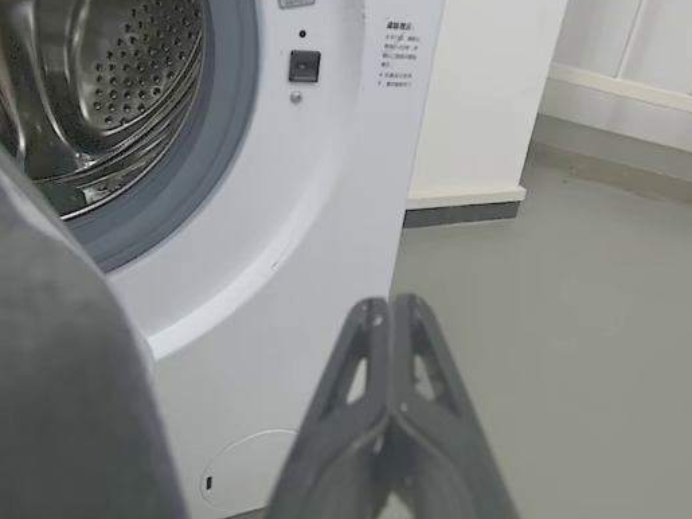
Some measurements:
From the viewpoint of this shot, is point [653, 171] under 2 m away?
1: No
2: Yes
2
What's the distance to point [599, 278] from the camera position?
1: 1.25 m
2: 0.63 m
1
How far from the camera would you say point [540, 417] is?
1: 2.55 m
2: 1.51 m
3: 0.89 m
3
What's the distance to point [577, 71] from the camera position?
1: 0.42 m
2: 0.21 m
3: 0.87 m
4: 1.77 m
4
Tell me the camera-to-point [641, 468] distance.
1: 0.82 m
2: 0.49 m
1
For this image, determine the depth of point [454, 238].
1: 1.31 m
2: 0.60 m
1
